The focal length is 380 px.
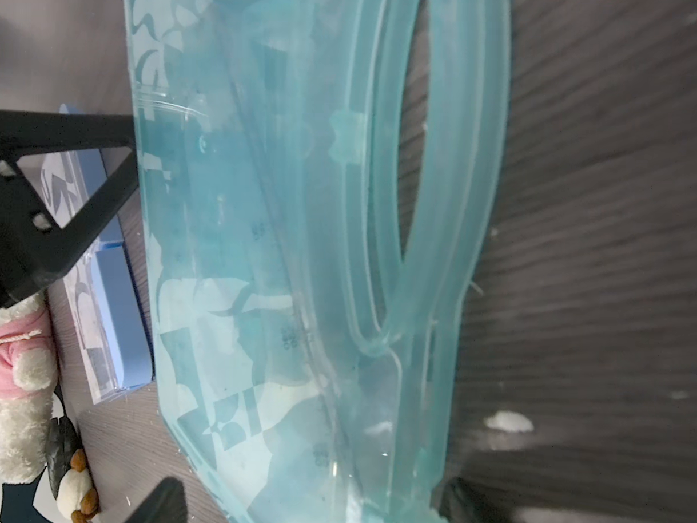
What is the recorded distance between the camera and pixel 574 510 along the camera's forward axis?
78 mm

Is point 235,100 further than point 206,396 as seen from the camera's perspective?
No

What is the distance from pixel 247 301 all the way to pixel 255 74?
0.216 ft

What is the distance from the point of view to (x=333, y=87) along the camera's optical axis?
0.093m

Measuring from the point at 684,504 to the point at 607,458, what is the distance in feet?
0.036

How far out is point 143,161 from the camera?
0.152 m

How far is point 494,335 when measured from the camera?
0.279ft

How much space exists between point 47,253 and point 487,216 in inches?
6.02

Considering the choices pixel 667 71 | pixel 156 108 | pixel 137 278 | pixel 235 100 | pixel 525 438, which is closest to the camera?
pixel 667 71

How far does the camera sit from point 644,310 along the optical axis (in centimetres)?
6.6

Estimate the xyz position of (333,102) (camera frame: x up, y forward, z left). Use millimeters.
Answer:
(35, 94, 4)

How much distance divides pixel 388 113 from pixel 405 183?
0.050ft

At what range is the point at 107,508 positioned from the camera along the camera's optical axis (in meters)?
0.455

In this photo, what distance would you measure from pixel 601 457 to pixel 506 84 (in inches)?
2.65

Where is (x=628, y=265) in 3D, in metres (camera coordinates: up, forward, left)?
(-0.001, 0.067, -0.046)

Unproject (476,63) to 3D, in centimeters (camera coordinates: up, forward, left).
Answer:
(3.5, 7.6, -2.4)

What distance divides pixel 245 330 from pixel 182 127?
2.82 inches

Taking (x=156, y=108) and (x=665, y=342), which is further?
(x=156, y=108)

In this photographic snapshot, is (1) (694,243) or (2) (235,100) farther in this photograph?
(2) (235,100)

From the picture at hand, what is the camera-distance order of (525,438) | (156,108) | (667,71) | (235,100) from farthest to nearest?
(156,108), (235,100), (525,438), (667,71)

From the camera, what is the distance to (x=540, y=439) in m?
0.081

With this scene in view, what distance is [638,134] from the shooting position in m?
0.064

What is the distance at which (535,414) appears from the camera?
3.18 inches
